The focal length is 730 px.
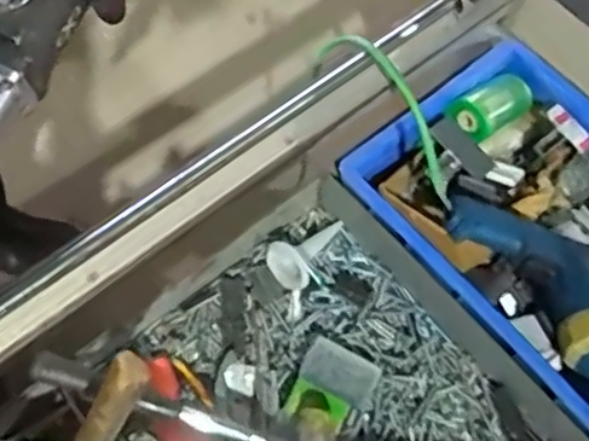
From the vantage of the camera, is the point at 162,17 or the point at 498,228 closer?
the point at 498,228

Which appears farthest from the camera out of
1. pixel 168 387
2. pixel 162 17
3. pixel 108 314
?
pixel 162 17

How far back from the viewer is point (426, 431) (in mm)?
737

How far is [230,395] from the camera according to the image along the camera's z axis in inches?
28.92

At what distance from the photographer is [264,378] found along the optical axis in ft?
2.421

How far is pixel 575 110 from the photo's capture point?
0.791 meters

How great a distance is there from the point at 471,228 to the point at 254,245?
0.775ft

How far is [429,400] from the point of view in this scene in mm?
757

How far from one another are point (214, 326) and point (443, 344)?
0.235m

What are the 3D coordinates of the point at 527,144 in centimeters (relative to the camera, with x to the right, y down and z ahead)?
(26.2, -8.7, 81.9)

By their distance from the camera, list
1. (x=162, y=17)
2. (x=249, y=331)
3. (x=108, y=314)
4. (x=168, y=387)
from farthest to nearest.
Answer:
1. (x=162, y=17)
2. (x=108, y=314)
3. (x=249, y=331)
4. (x=168, y=387)

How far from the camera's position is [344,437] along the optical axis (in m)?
0.708

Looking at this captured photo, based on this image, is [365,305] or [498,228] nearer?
[498,228]

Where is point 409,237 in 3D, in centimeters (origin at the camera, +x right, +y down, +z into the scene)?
(11.1, 1.4, 71.4)

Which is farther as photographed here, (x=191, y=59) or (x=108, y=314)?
(x=191, y=59)

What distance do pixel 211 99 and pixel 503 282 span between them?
2.727ft

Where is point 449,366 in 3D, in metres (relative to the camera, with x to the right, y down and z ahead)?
(0.158, 0.145, 0.772)

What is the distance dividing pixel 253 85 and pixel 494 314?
87.2cm

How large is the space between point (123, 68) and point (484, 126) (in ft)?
2.719

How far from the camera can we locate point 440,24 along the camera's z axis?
711mm

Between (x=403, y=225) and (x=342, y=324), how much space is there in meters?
0.133

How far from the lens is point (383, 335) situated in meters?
0.777

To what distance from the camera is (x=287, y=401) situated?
0.734m
